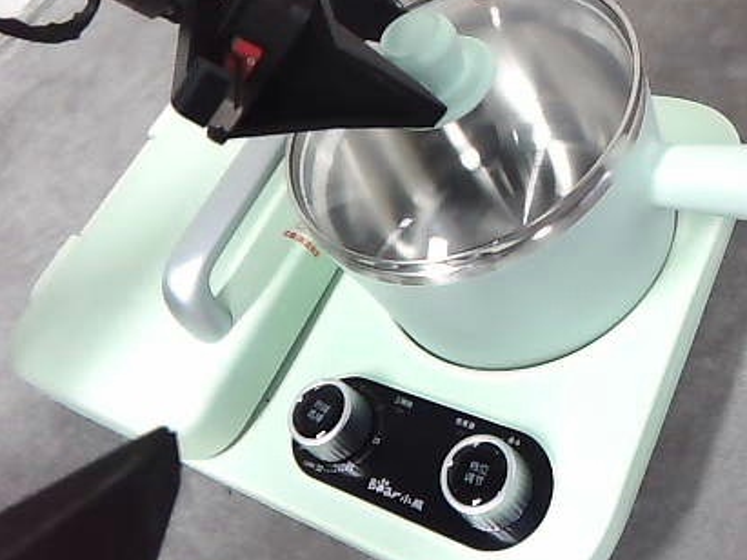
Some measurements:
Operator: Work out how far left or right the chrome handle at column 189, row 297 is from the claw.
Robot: left 13.5 cm
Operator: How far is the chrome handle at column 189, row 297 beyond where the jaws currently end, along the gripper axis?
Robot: 24.7 cm
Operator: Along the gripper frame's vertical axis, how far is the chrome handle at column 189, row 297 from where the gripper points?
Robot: down 8.6 cm
